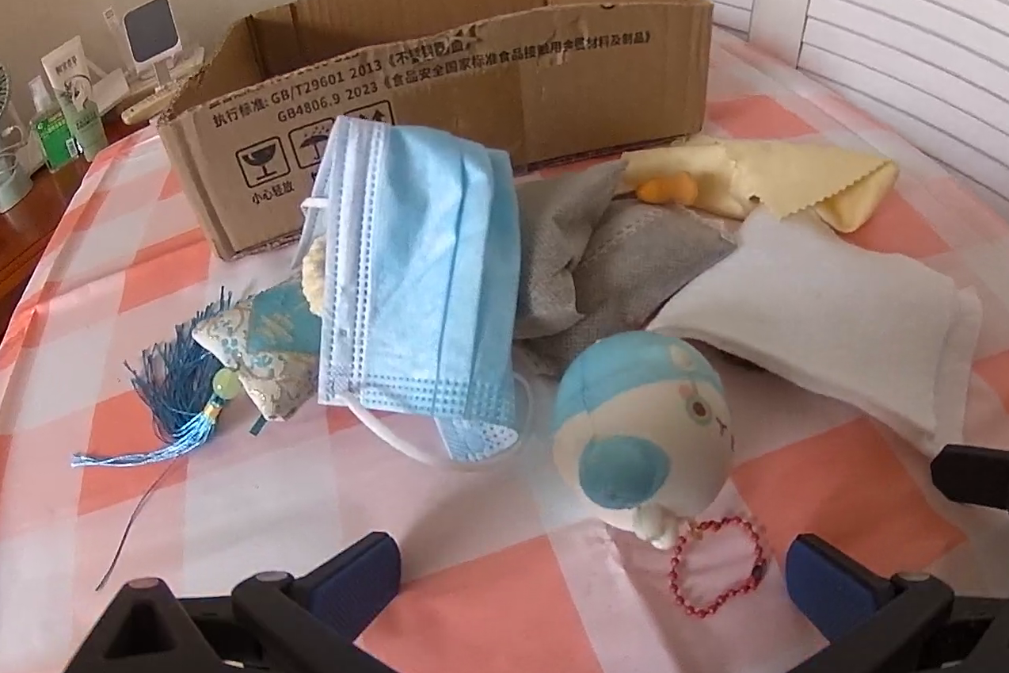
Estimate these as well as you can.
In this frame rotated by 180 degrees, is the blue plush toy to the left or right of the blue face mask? left
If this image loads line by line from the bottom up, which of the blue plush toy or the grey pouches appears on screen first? the blue plush toy
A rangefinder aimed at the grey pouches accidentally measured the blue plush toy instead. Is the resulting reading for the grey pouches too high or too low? too low
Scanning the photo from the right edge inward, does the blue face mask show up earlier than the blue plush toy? no
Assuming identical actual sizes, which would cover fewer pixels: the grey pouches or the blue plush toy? the grey pouches
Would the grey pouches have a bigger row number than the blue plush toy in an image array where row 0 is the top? no
